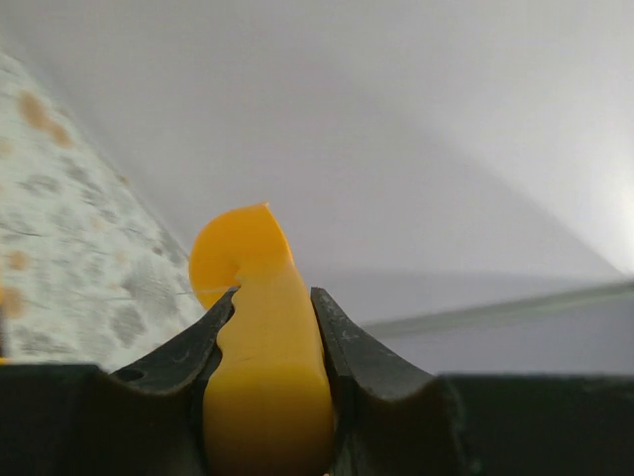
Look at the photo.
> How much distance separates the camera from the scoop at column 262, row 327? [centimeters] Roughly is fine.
About 10 centimeters.
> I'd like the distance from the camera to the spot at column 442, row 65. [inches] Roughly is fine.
About 20 inches.
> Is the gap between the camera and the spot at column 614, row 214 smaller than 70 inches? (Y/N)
Y.
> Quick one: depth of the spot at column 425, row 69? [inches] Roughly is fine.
About 20 inches.
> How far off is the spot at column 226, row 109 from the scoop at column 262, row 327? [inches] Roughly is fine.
About 18 inches.
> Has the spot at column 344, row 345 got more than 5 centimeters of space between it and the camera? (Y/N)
Y.
